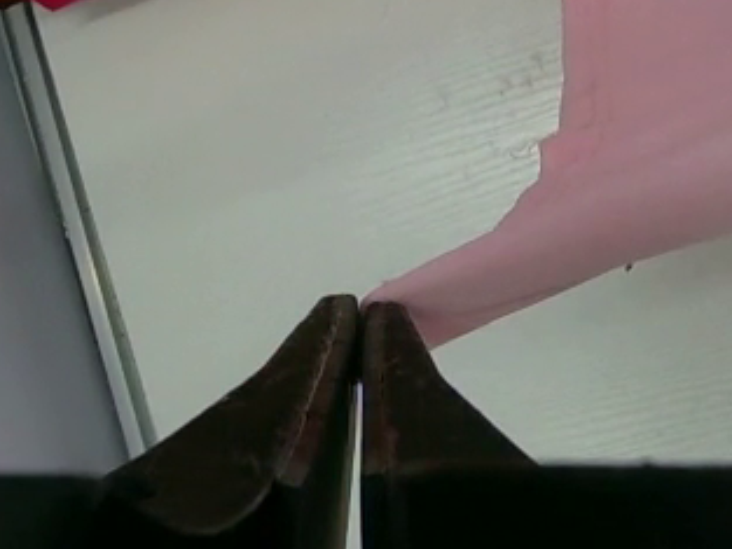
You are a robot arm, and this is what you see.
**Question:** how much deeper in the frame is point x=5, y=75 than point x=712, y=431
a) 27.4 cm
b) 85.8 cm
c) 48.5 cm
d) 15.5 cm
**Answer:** d

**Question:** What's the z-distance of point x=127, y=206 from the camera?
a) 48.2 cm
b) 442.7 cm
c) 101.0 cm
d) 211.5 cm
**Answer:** a

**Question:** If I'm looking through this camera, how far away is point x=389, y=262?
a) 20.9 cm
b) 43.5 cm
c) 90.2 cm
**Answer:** b

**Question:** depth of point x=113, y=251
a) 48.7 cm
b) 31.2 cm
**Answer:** a

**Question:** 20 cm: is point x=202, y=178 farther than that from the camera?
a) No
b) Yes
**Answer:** b

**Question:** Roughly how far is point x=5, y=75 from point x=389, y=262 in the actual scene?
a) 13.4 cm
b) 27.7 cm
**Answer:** b

